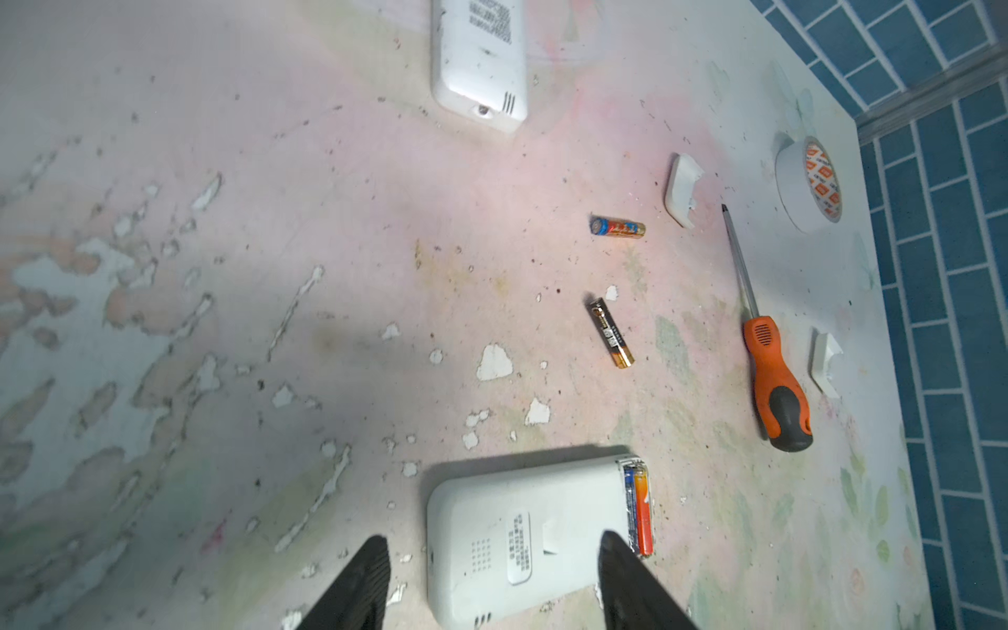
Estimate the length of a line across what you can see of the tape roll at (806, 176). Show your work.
Real size ≈ 9.0 cm
Edge pixels: (791, 144), (824, 226)
Size in the image = sqrt((824 - 791)^2 + (226 - 144)^2) = 88 px
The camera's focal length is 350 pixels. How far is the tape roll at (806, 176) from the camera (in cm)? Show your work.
Distance from the camera = focal length * real size / size in the image = 350 * 9.0 / 88 = 35.8 cm
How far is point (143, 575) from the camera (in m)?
0.11
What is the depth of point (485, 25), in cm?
18.9
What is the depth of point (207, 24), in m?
0.14
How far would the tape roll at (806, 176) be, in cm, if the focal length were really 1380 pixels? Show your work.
Distance from the camera = focal length * real size / size in the image = 1380 * 9.0 / 88 = 141.1 cm
